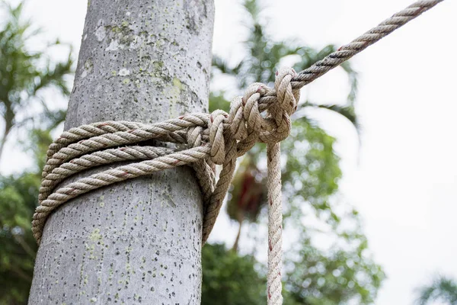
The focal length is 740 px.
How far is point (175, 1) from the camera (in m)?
1.104
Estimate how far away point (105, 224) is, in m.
0.954
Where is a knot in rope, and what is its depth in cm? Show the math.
Pixel: (253, 117)
Edges: (211, 149), (296, 75)
Size in the image = √((296 − 211)² + (149 − 75)²) = 113 px
True size ≈ 16.0 cm
Distance = focal length × true size / size in the image = 740 × 16.0 / 113 = 104.8 cm
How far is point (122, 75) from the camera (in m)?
1.039
